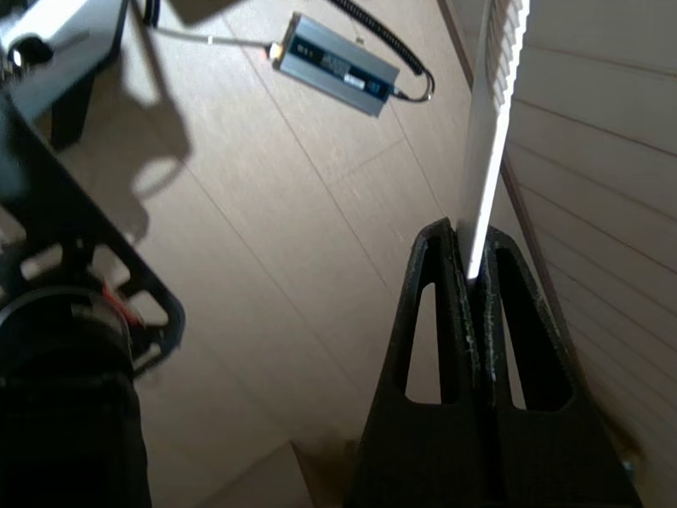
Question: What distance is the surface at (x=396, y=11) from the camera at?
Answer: Around 105.9cm.

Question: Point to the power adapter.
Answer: (x=337, y=69)

